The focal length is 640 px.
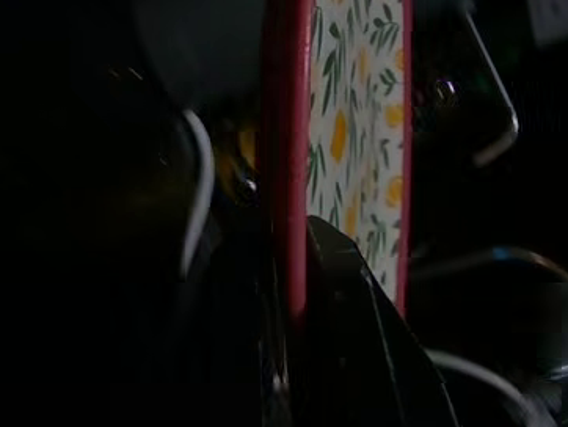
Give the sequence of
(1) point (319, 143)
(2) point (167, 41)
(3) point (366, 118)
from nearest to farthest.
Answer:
(1) point (319, 143), (3) point (366, 118), (2) point (167, 41)

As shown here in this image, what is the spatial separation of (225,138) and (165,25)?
0.469ft

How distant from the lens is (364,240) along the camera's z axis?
0.22 m

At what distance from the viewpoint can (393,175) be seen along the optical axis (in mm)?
246

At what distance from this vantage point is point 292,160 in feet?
0.29

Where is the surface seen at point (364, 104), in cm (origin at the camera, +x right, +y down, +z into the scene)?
(2.6, -3.5, 20.6)

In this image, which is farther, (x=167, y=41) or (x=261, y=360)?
(x=167, y=41)

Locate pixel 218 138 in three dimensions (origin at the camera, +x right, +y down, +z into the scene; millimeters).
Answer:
(-59, -68, 578)

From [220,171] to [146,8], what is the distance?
0.565 feet

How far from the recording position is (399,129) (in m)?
0.24

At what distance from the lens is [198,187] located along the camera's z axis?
52.3 centimetres

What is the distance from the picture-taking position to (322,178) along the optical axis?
161 millimetres

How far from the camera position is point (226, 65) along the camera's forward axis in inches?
18.93

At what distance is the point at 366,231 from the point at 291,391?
0.15 meters

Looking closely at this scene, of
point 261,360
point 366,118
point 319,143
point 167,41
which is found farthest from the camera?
point 167,41

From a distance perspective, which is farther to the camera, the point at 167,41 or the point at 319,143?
the point at 167,41

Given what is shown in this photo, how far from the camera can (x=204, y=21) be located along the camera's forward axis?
45.8 centimetres

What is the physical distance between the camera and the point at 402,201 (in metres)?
0.25

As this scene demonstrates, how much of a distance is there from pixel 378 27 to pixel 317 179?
0.258 ft

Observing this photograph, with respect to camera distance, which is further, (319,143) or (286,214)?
(319,143)

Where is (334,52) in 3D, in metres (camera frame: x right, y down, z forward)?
(0.013, -0.041, 0.162)

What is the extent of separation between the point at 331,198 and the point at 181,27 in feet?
1.08
